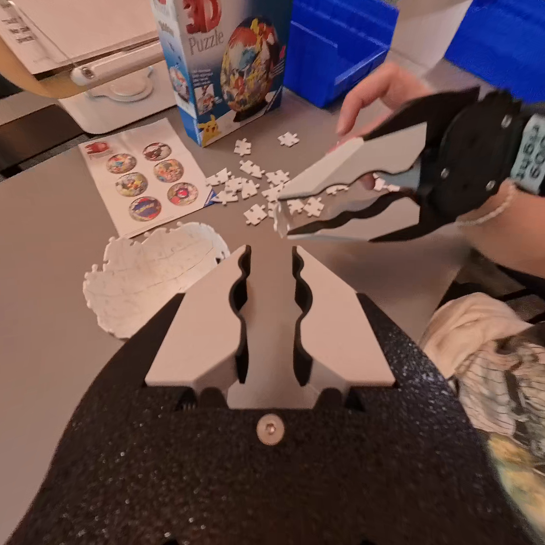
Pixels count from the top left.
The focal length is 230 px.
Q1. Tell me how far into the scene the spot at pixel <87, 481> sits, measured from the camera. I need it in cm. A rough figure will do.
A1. 4

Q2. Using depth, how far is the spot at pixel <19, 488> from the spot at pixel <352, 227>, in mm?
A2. 372

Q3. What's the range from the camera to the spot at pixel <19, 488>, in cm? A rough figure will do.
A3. 21

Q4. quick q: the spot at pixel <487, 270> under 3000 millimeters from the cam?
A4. yep

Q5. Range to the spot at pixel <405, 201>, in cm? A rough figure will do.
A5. 17

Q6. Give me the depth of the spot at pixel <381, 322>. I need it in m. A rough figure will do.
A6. 0.08

